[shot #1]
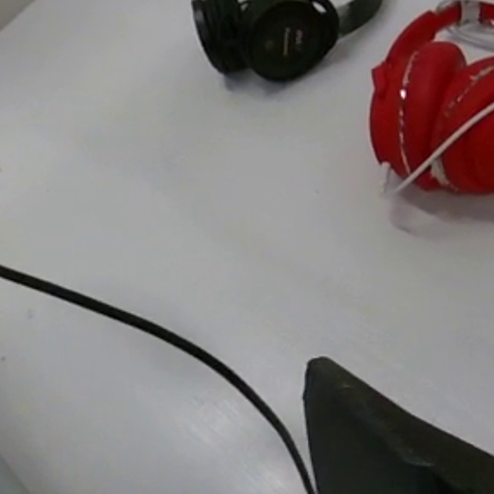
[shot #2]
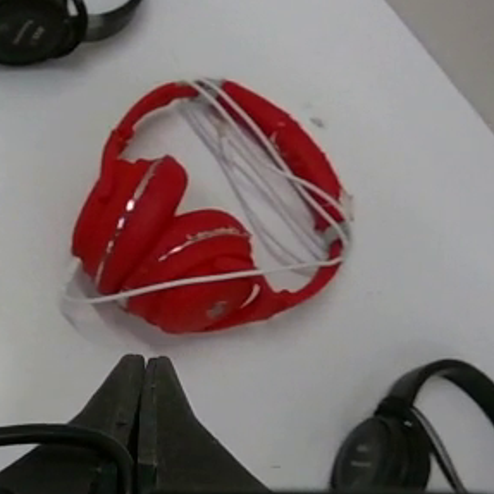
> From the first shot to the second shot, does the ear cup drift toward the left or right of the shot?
left
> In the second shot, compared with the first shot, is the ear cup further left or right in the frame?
left
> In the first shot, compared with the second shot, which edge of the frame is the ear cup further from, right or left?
left
